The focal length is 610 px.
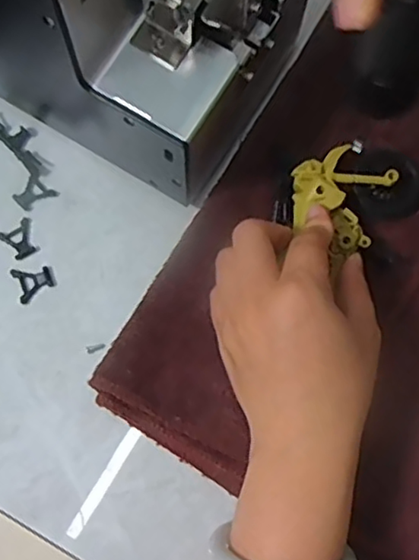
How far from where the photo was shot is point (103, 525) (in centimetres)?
31.2

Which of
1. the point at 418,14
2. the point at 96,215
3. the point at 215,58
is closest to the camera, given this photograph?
the point at 418,14

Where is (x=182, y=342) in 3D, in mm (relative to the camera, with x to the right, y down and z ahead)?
(-15, 33, 325)

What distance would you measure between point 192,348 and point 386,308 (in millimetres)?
110

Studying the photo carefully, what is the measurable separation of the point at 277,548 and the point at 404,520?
78mm

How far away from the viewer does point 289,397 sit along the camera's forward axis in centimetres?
27.5

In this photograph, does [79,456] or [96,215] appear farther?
[96,215]

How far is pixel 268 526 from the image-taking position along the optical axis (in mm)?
265

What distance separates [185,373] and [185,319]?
0.029m

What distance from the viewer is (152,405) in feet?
1.032

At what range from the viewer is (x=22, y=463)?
0.319 m

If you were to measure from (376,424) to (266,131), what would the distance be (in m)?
0.177

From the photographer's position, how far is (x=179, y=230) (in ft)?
1.152

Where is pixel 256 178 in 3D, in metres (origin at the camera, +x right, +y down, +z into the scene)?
(0.026, -0.057, 0.349)

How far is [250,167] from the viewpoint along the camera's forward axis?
35.4 centimetres

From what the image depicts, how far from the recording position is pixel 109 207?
0.357 m

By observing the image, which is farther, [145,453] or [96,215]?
[96,215]

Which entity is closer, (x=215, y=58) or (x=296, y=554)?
(x=296, y=554)

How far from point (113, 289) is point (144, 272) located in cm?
2.0

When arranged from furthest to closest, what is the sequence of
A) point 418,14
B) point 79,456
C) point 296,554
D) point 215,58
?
point 79,456
point 215,58
point 296,554
point 418,14

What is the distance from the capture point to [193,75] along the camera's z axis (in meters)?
0.290

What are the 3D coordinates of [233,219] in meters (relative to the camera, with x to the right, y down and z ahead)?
(0.013, -0.033, 0.340)

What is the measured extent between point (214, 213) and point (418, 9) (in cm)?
15.8
